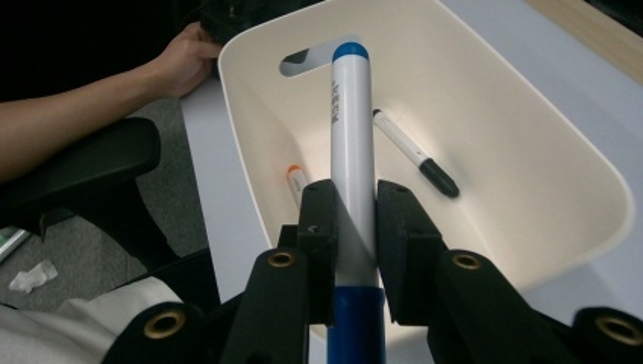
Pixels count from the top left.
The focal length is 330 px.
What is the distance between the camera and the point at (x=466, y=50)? about 25.1 centimetres
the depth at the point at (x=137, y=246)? about 53.5 centimetres
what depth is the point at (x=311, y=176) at about 36.2 centimetres
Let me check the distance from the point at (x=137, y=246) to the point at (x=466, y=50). about 54.1 centimetres
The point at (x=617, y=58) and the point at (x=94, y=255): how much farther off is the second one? about 75.8 centimetres
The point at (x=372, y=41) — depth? about 32.1 centimetres
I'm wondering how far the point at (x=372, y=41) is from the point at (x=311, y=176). about 15.0 centimetres
